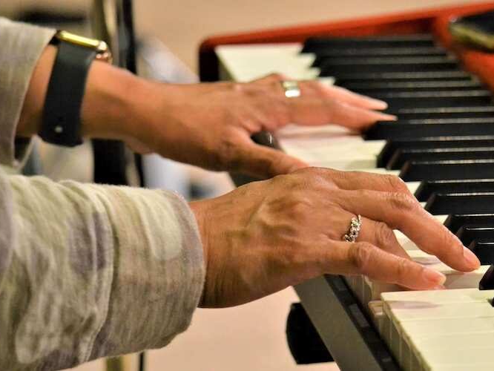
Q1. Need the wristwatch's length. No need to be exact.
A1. Around 7 centimetres.

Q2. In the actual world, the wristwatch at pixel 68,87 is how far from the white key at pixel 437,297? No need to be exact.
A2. Around 33 centimetres.

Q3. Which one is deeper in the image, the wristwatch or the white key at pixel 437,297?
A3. The wristwatch.

